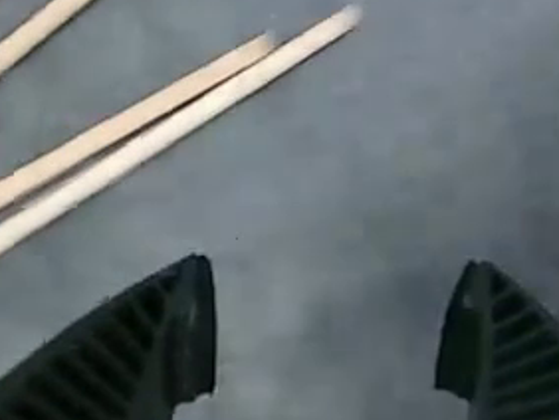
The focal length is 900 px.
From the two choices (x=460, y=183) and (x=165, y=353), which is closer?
(x=165, y=353)

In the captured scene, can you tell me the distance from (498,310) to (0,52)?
144 millimetres

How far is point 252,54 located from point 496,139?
7.2cm

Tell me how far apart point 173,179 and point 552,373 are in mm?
136

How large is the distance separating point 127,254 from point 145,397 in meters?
0.120

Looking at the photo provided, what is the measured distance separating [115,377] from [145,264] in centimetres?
12.0

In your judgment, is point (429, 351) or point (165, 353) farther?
point (429, 351)

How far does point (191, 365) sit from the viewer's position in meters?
0.122

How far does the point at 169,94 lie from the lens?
0.227m

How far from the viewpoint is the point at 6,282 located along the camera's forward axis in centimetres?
21.8

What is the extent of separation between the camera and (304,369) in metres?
0.237

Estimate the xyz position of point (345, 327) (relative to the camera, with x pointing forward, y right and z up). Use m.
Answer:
(0.239, 0.017, -0.031)

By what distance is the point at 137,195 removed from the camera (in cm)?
22.6

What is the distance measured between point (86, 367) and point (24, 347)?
0.121 metres

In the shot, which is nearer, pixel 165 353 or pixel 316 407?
pixel 165 353

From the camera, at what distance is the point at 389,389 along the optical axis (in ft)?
0.794

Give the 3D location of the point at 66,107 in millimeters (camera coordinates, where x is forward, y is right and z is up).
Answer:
(221, -53, 25)

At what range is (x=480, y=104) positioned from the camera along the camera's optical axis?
0.815ft

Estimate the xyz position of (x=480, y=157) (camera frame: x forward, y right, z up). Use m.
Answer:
(0.248, 0.055, 0.015)

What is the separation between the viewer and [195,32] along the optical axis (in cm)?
22.9

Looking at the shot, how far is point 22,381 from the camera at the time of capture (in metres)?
0.102
